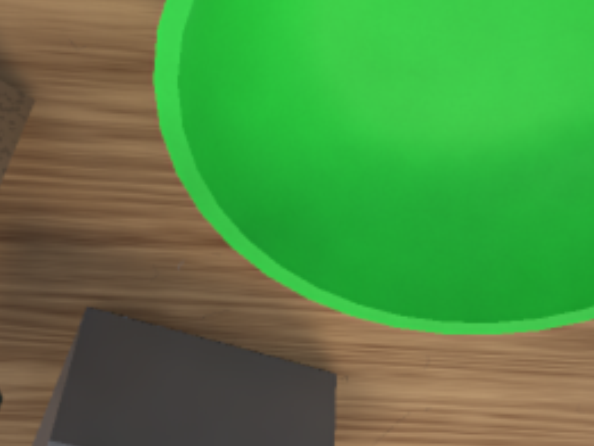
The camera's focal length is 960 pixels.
Estimate the camera's range to the bowl seen at <510, 44>.
Answer: 14.1cm
Guess how far the surface at <285, 67> is from the lens.
Answer: 14.3cm
The surface at <435, 401> is how far from the camera?
Answer: 21.2cm
